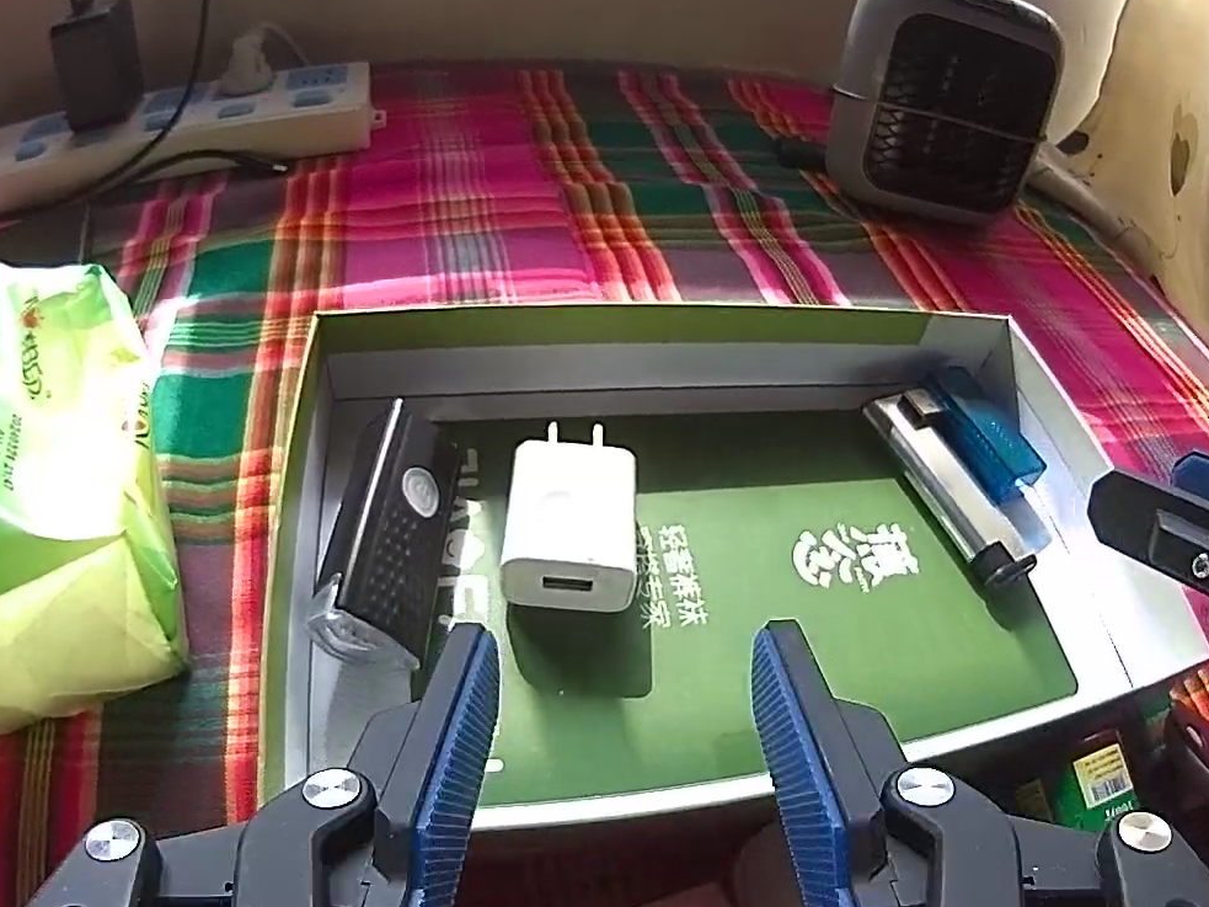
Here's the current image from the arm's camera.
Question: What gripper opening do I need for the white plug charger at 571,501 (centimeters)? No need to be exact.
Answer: 3 cm.

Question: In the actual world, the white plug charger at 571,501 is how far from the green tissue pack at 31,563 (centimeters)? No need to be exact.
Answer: 13 cm.

